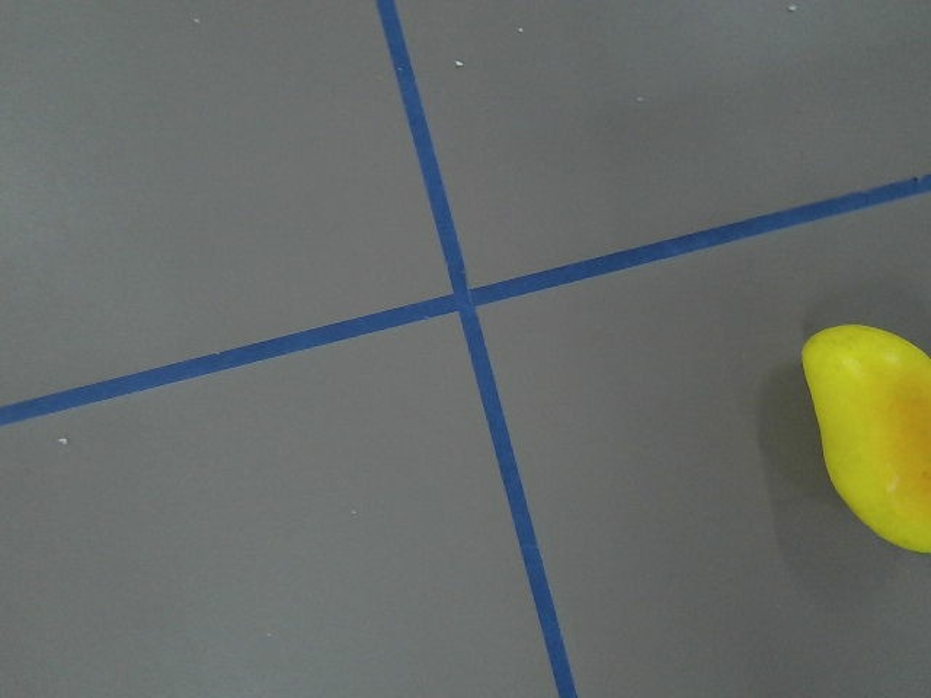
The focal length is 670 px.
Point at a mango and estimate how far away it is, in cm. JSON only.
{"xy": [879, 435], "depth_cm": 34.4}
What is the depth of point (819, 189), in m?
0.393
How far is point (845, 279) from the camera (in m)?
0.393
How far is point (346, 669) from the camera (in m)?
0.382
